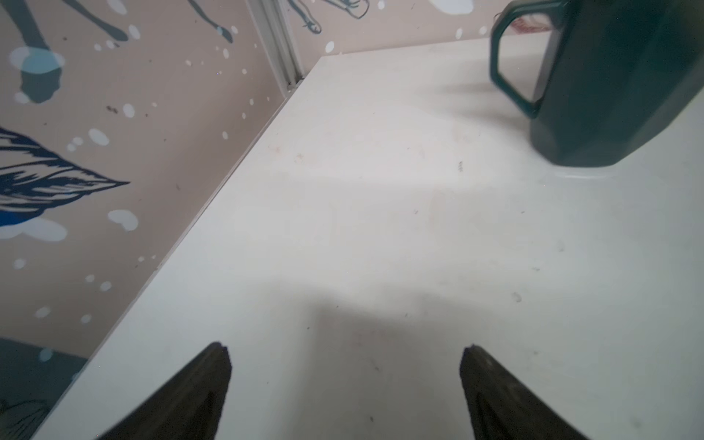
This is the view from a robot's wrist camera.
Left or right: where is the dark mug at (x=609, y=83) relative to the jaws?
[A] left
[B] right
[B] right

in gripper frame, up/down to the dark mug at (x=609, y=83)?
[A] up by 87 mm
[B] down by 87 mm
[A] up by 87 mm

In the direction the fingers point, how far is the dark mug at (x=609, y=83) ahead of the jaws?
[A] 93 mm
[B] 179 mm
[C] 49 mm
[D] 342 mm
[A] 93 mm

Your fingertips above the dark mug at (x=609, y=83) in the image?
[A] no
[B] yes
[A] no

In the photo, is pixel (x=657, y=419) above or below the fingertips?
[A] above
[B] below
[B] below

